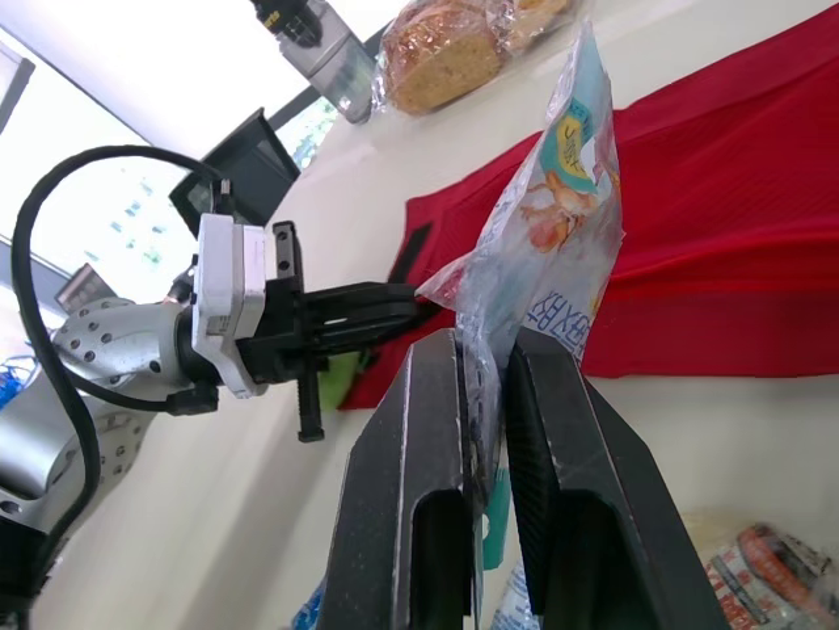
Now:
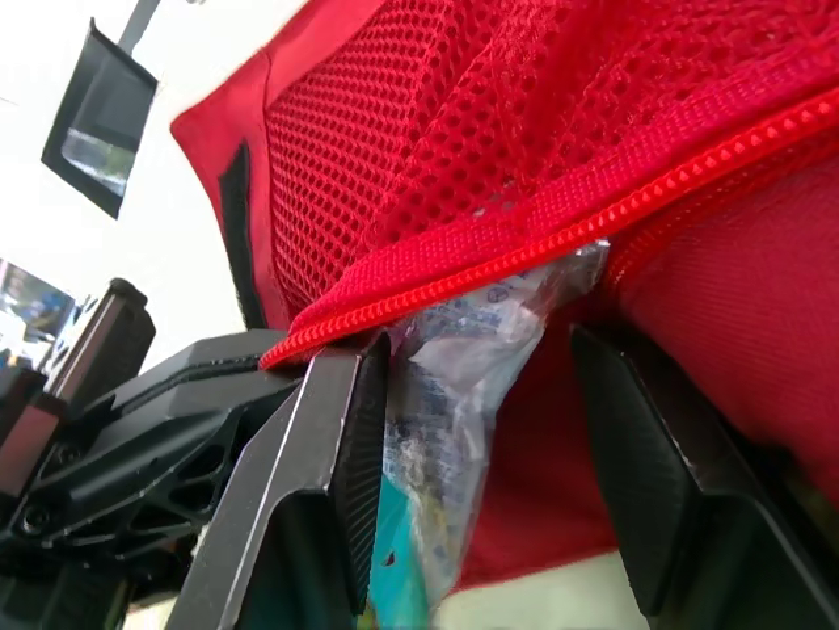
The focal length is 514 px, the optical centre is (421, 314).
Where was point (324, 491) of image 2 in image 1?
on the gripper
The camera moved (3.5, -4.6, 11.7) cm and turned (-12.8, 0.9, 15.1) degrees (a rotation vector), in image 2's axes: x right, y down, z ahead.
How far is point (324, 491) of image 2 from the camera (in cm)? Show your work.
In image 1: it moves with the camera, so can't triangulate
Estimated depth ≈ 5.7 cm
